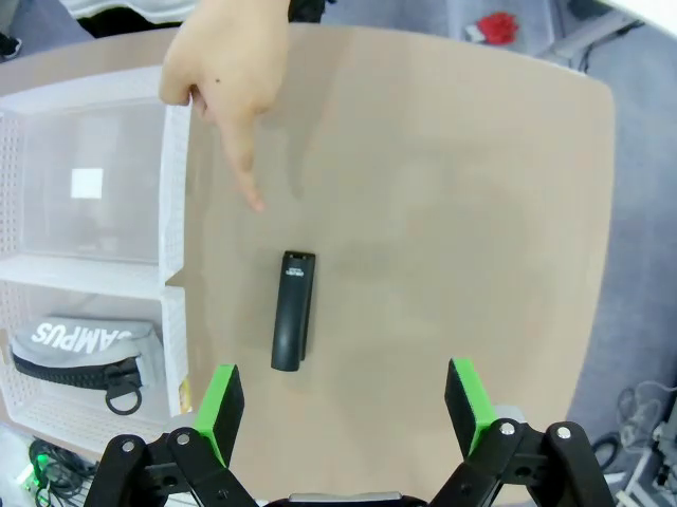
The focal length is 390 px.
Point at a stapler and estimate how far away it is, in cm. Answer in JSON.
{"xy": [294, 308], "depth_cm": 36.1}
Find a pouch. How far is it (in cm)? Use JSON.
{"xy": [73, 341], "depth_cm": 37.2}
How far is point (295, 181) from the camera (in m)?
0.384
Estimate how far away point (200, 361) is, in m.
0.417
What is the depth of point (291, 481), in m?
0.443
